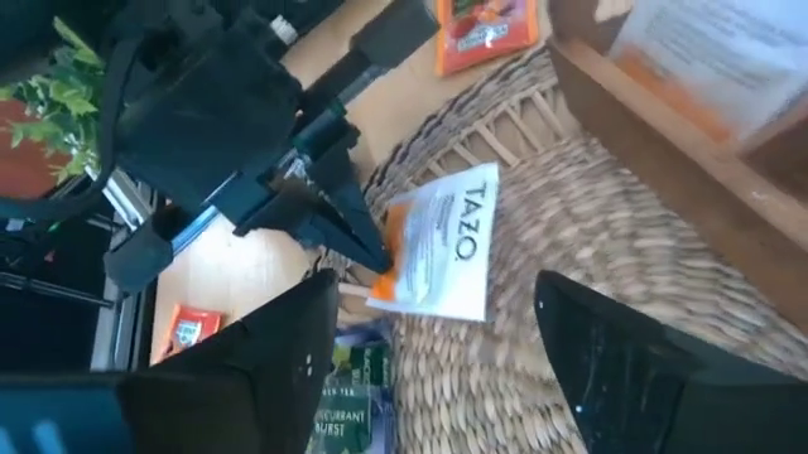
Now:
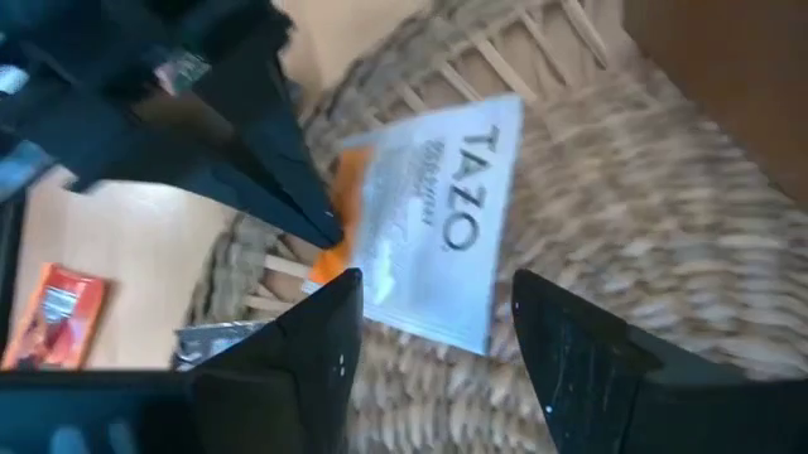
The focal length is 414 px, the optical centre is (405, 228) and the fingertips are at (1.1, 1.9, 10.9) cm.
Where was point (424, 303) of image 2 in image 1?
[445, 299]
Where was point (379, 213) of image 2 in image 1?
[416, 243]
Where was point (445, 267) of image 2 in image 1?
[457, 272]
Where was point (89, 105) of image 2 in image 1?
[249, 184]
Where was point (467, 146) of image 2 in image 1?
[468, 196]
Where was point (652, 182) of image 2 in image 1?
[592, 210]
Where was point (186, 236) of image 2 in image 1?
[280, 278]
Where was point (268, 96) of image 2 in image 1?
[345, 174]
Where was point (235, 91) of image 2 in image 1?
[327, 172]
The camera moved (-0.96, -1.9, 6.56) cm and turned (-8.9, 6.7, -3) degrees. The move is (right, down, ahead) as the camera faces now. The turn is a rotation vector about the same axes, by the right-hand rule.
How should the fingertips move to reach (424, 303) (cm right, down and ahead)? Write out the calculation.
Same point in image 1: (445, 299)
Lens distortion: small
Corrected for the turn = (445, 299) rotated by (8.9, -6.7, 3) degrees = (394, 235)
Disparity in y = 235 - 303 = -68 px
Pixels from centre = 235 - 228 = 7 px
Depth = (focal length * move down - pixels from centre * move ahead) / disparity = (414 * (-1.9) - 7 * 6.56) / (-68) = (-786.6 - 45.92) / (-68) = -832.52 / (-68) = 12.2 cm
Right of the camera = (x - centre x) * depth / focal length = (424 - 405) * 12.2 / 414 = 0.6 cm
Down from the camera = (y - centre y) * depth / focal length = (303 - 228) * 12.2 / 414 = 2.2 cm
Offset = (right, down, depth) - fingertips = (0.6, 2.2, 12.2) - (1.1, 1.9, 10.9) = (-0.5, 0.3, 1.3) cm
Would the fingertips close on that exact spot? maybe
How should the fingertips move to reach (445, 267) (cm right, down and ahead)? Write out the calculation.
Same point in image 1: (457, 272)
Lens distortion: small
Corrected for the turn = (457, 272) rotated by (8.9, -6.7, 3) degrees = (407, 209)
Disparity in y = 209 - 267 = -58 px
Pixels from centre = 209 - 228 = -19 px
Depth = (focal length * move down - pixels from centre * move ahead) / disparity = (414 * (-1.9) - (-19) * 6.56) / (-58) = (-786.6 - (-124.64)) / (-58) = -661.96 / (-58) = 11.4 cm
Right of the camera = (x - centre x) * depth / focal length = (445 - 405) * 11.4 / 414 = 1.1 cm
Down from the camera = (y - centre y) * depth / focal length = (267 - 228) * 11.4 / 414 = 1.1 cm
Offset = (right, down, depth) - fingertips = (1.1, 1.1, 11.4) - (1.1, 1.9, 10.9) = (0.0, -0.8, 0.5) cm
Would the fingertips close on that exact spot? maybe
